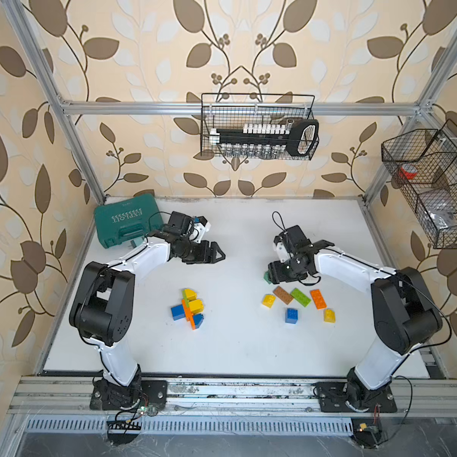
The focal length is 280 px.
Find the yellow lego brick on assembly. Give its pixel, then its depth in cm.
(196, 306), 89.6 cm
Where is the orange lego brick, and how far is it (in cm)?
(189, 315), 87.4 cm
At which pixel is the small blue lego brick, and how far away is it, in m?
(178, 312), 0.887 m
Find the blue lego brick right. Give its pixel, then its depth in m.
(291, 314), 0.868 m
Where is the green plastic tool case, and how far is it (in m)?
(118, 223), 1.089 m
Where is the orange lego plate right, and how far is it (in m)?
(320, 302), 0.922 m
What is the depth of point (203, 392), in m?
0.77
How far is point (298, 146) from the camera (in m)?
0.88
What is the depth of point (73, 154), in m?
1.05
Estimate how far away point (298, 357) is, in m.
0.83
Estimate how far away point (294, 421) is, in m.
0.72
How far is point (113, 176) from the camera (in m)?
1.18
